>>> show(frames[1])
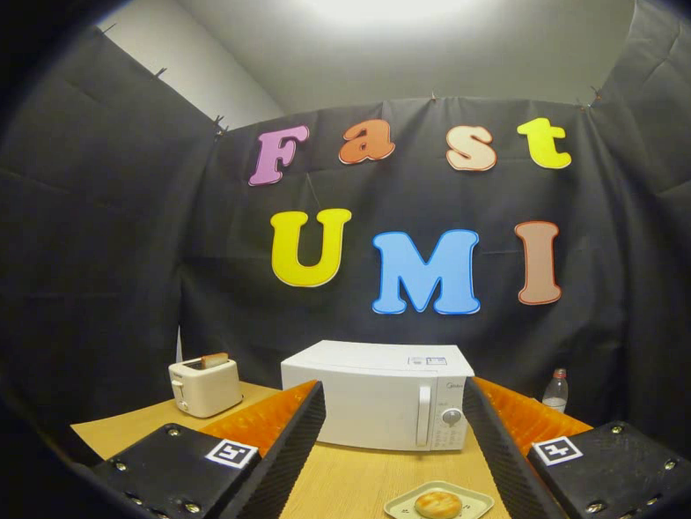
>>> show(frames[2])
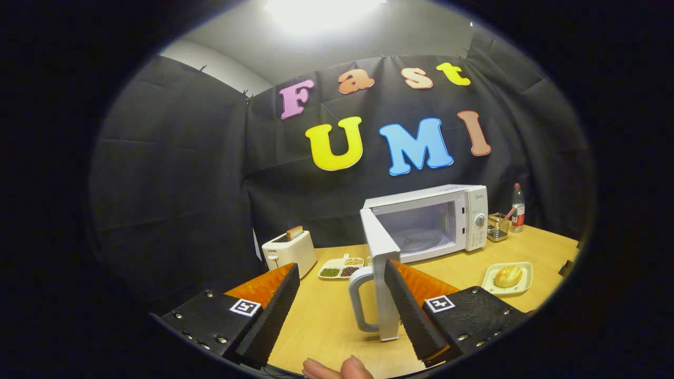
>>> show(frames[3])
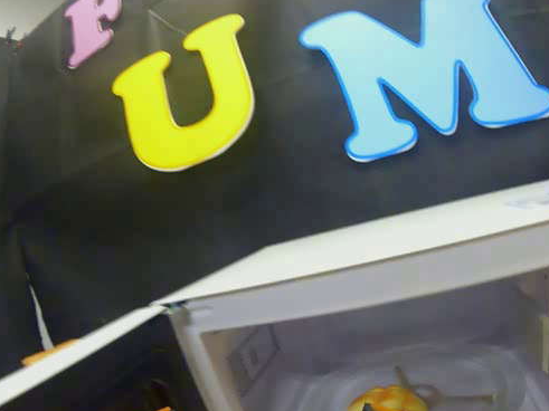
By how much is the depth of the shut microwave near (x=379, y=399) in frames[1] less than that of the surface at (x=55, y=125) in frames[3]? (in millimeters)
267 millimetres
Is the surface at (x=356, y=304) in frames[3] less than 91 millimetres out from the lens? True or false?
false
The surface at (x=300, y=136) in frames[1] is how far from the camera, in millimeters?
1151 millimetres
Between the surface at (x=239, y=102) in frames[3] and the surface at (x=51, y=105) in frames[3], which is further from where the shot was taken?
the surface at (x=51, y=105) in frames[3]
